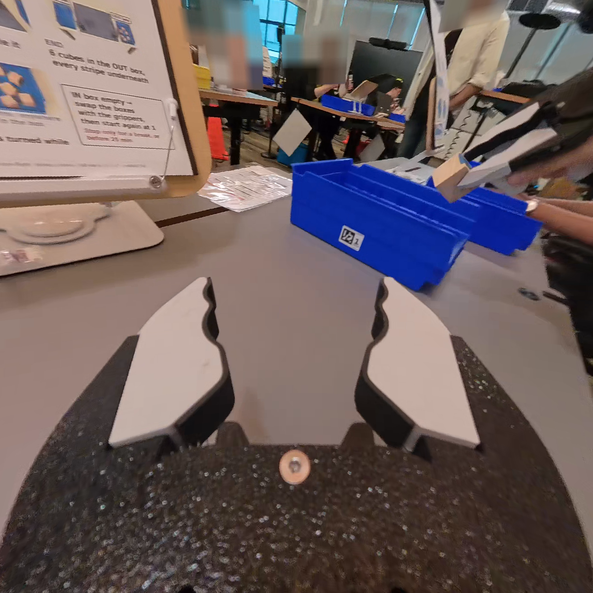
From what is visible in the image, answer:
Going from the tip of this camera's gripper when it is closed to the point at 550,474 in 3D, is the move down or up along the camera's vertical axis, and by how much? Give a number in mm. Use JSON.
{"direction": "down", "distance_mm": 47}

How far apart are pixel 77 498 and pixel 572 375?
472 mm

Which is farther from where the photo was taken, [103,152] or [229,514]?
[103,152]

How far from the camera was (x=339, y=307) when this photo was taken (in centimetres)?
32.4

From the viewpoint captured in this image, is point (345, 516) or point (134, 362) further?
point (134, 362)

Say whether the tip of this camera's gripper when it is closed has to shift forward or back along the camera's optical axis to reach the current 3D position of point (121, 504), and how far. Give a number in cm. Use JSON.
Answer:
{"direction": "back", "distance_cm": 9.9}

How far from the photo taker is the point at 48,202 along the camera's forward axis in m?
0.218

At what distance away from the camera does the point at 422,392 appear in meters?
0.067

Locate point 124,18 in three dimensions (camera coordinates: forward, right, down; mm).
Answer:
(232, -161, -259)

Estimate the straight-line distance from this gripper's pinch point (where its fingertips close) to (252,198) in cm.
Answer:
45.1

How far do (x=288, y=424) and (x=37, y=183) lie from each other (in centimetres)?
28.3

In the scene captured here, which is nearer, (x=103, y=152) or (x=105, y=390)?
(x=105, y=390)

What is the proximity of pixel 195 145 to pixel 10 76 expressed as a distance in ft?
0.468

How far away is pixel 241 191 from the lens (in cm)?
55.5

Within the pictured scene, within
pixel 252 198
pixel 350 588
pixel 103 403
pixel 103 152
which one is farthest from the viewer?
pixel 252 198

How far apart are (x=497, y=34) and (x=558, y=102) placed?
246.1cm

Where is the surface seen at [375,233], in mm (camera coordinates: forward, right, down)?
(379, 120, -96)

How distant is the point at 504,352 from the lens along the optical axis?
320 millimetres

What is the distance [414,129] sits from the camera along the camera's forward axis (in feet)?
8.197

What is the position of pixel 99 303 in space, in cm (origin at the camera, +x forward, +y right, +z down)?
(25.7, -20.3, 0.7)

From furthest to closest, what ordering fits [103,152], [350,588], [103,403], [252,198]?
[252,198], [103,152], [103,403], [350,588]

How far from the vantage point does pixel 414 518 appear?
0.043 m

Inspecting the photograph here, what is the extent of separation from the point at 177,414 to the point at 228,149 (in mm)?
4242

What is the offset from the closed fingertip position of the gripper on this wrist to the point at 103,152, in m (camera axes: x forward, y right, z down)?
(0.094, -0.184, -0.127)

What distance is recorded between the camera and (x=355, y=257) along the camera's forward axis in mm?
426

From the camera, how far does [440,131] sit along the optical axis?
3.155 feet
